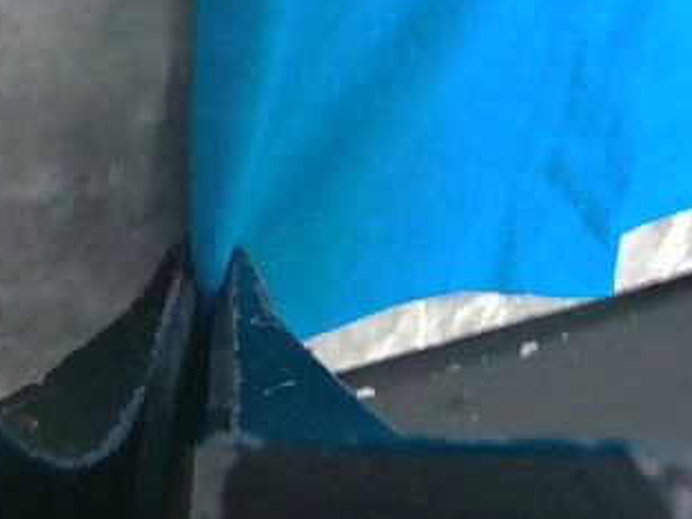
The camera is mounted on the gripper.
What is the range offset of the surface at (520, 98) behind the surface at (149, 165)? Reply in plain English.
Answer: The distance from the camera to the surface at (520, 98) exceeds that to the surface at (149, 165) by 4.0 cm.
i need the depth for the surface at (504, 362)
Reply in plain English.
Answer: In this image, the depth of the surface at (504, 362) is roughly 22.6 cm.
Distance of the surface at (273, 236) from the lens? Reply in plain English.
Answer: In this image, the depth of the surface at (273, 236) is roughly 15.5 cm.
